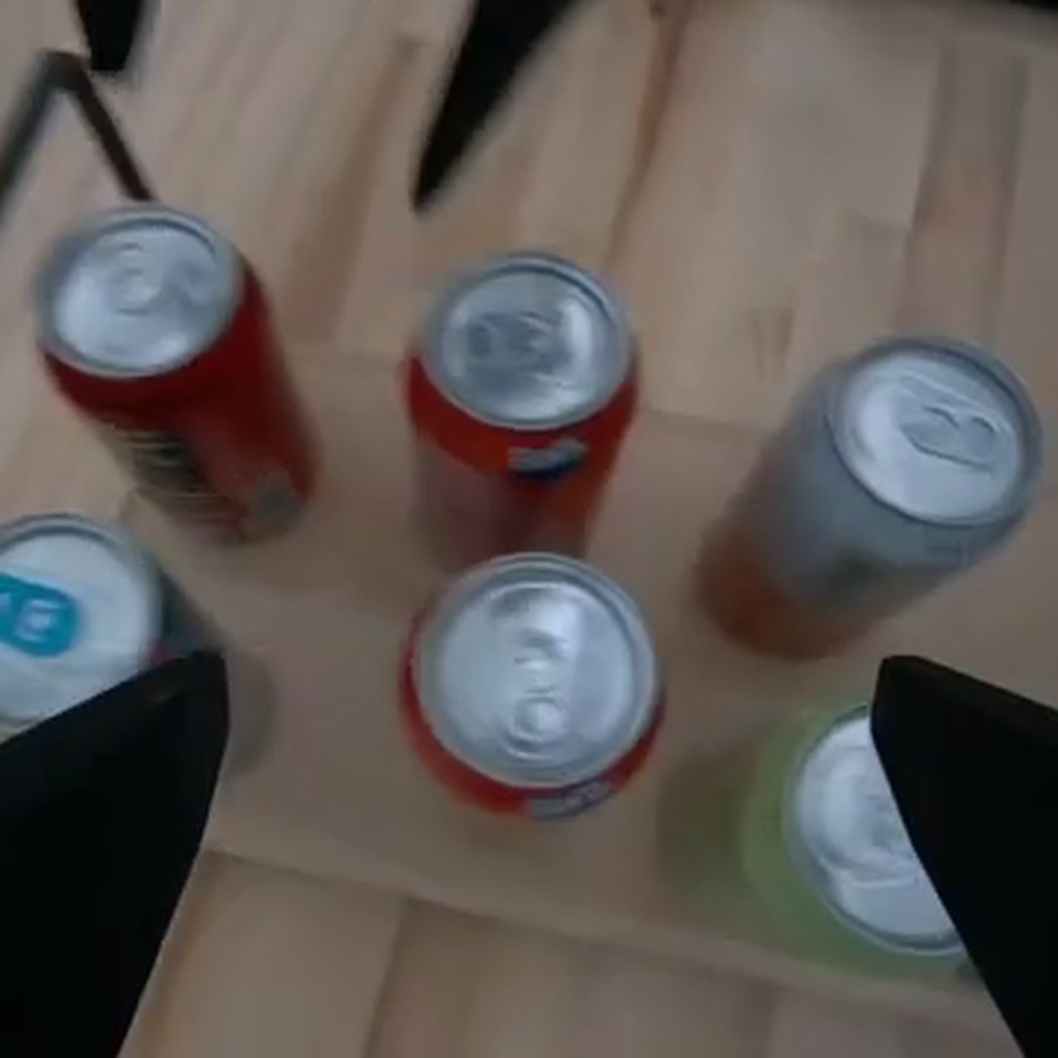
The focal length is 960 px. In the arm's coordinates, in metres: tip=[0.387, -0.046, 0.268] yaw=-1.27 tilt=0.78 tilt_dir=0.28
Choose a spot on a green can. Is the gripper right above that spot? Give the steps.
Green can: at (792, 862)
Spot straight below the gripper: (490, 880)
Error right in the image ~ 0.062 m
Error up in the image ~ -0.007 m
Image right, in the arm's axes = (cos(yaw), sin(yaw)) = (cos(-1.27), sin(-1.27)) = (0.296, -0.955)
Image up, in the arm's axes = (-sin(yaw), cos(yaw)) = (0.955, 0.296)
Move = error right * image right + error up * image up = 0.062 * (0.296, -0.955) + (-0.007) * (0.955, 0.296) = (0.012, -0.061) m
New position = tip + move = (0.387, -0.046) + (0.012, -0.061) = (0.399, -0.107) m
Distance to move = sqrt(0.012**2 + (-0.061)**2) = 0.062 m
Lined up (within 0.02 m)? 0.062 >= 0.02, so no
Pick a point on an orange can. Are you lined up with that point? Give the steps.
Orange can: at (521, 354)
Spot straight below the gripper: (490, 880)
Error right in the image ~ 0.004 m
Error up in the image ~ 0.118 m
Image right, in the arm's axes = (cos(yaw), sin(yaw)) = (cos(-1.27), sin(-1.27)) = (0.296, -0.955)
Image up, in the arm's axes = (-sin(yaw), cos(yaw)) = (0.955, 0.296)
Move = error right * image right + error up * image up = 0.004 * (0.296, -0.955) + 0.118 * (0.955, 0.296) = (0.114, 0.031) m
New position = tip + move = (0.387, -0.046) + (0.114, 0.031) = (0.501, -0.015) m
Distance to move = sqrt(0.114**2 + 0.031**2) = 0.118 m
Lined up (within 0.02 m)? 0.118 >= 0.02, so no
